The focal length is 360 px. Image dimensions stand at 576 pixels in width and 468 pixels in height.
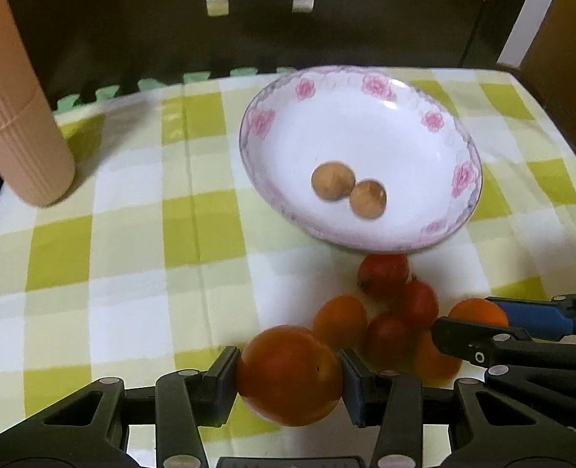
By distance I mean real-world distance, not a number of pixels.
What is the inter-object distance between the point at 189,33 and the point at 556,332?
35.0cm

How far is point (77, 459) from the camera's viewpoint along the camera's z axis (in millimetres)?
51

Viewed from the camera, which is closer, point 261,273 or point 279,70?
point 261,273

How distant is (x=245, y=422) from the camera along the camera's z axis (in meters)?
0.184

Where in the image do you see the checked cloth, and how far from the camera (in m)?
(122, 246), 0.234 m

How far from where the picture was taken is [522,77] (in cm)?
76.7

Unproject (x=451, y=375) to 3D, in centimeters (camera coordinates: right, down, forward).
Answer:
(9.8, 8.2, 18.8)

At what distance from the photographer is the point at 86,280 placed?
0.218m

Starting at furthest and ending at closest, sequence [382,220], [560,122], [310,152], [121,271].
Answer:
[560,122] → [310,152] → [382,220] → [121,271]

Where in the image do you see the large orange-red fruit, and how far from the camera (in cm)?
[288, 375], 11.7 cm

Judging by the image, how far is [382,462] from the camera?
57 millimetres

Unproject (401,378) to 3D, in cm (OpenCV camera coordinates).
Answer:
(3.3, 4.1, 9.6)

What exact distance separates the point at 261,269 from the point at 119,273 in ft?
0.314

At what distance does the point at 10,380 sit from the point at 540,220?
0.434 meters

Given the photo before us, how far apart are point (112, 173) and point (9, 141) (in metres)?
0.096

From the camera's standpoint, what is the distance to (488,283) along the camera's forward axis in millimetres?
237

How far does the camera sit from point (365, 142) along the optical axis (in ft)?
0.938

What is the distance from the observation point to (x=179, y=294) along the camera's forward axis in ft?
0.724

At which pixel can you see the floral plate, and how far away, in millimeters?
(463,149), 262 millimeters

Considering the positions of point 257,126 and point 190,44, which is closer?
point 257,126
